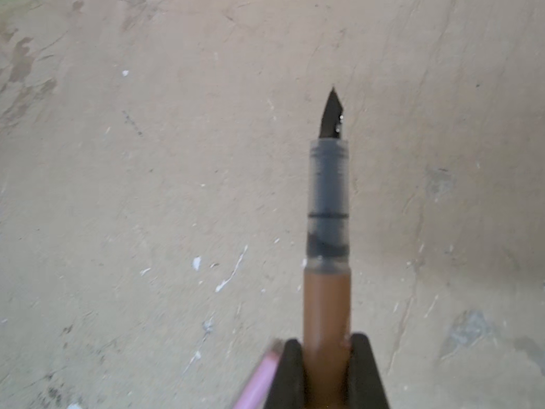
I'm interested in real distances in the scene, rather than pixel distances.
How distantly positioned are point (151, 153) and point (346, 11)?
168mm

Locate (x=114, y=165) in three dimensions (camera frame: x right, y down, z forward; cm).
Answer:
(-11.4, -2.8, 27.5)

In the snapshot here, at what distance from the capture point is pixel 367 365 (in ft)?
0.285

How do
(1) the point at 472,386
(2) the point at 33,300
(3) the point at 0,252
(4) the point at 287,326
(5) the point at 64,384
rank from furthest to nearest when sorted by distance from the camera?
(3) the point at 0,252 → (2) the point at 33,300 → (5) the point at 64,384 → (4) the point at 287,326 → (1) the point at 472,386

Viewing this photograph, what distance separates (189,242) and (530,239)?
19.3 centimetres

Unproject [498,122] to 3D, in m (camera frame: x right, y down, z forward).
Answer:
(0.126, -0.042, 0.179)

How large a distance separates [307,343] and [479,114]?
0.529ft

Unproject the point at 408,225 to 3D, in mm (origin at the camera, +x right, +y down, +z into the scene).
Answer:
(75, 11, 187)

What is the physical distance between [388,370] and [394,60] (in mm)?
166

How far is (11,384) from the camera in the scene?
264 millimetres

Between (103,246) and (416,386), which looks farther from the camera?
(103,246)

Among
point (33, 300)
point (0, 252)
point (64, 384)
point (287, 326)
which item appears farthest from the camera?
point (0, 252)

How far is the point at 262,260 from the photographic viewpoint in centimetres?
21.5

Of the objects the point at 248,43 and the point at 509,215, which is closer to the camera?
the point at 509,215

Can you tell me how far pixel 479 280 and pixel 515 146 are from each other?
7.0 cm

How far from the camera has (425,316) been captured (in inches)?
6.92

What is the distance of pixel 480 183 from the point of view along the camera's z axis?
6.96 inches

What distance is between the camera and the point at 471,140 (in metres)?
0.183

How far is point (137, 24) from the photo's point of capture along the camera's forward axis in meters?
0.303

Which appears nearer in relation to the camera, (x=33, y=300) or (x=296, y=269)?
(x=296, y=269)

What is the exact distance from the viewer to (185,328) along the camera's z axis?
225 millimetres

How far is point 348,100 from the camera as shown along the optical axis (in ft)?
0.708

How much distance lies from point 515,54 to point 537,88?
0.024 m
